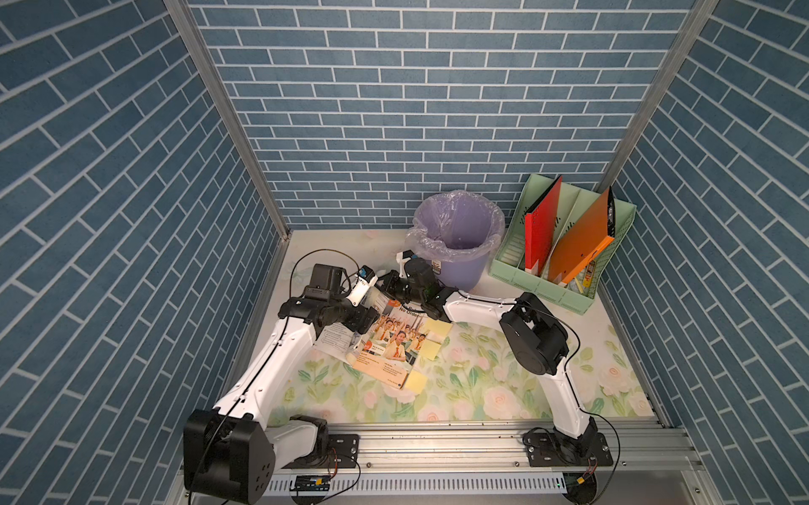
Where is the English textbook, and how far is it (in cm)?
(387, 351), 90.1 cm
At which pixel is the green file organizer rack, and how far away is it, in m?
(557, 241), 1.147 m
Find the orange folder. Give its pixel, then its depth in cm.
(587, 236), 80.4 cm
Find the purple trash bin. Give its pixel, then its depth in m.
(455, 230), 1.041 m
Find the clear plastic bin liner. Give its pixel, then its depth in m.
(450, 226), 1.023 m
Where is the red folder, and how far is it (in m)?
(541, 224), 0.888 m
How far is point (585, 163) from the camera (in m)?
1.044
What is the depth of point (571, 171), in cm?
106.8
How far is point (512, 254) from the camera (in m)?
1.165
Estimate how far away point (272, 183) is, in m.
1.095
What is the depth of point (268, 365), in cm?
46.7
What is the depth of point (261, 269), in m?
1.108
